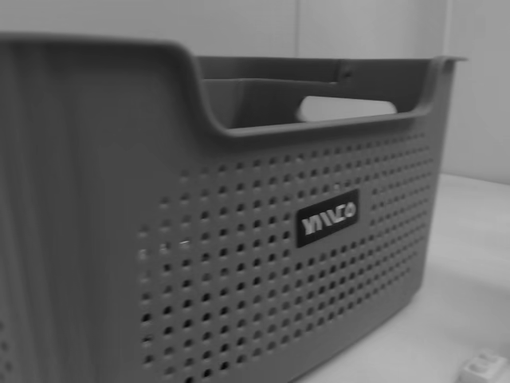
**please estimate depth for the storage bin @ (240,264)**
Close to 23.7 centimeters.

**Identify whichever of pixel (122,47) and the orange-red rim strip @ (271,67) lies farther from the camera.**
The orange-red rim strip @ (271,67) is more distant.

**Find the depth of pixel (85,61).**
Depth: 16.6 centimeters.

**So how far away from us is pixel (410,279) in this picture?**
I'd say 37.7 centimeters.

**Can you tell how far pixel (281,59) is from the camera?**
Looks like 50.6 centimeters.

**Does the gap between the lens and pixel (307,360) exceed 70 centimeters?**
nope

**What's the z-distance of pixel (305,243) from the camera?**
26.5 centimeters, roughly.

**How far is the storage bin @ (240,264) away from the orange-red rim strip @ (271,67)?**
It's about 32.5 centimeters.

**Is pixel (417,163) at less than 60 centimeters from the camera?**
yep

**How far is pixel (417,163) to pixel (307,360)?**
About 15.5 centimeters.

